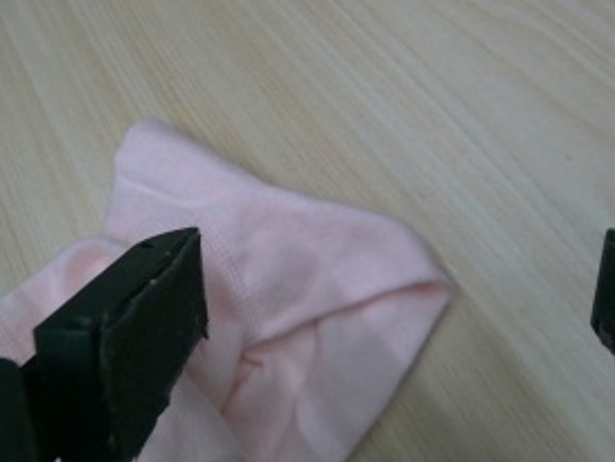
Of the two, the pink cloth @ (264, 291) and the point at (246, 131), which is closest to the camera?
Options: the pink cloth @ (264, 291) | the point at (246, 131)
the pink cloth @ (264, 291)
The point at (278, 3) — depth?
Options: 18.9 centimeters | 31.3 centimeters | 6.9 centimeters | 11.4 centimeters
18.9 centimeters
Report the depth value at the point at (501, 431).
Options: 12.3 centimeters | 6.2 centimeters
12.3 centimeters
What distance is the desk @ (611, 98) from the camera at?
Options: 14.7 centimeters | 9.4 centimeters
14.7 centimeters
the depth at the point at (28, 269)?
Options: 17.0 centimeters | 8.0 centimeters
17.0 centimeters
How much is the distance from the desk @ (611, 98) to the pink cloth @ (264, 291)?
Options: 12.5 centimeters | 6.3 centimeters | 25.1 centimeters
12.5 centimeters
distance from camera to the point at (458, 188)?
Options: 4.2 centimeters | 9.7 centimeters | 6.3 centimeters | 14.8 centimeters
14.8 centimeters
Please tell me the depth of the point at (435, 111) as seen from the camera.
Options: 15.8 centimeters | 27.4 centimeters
15.8 centimeters
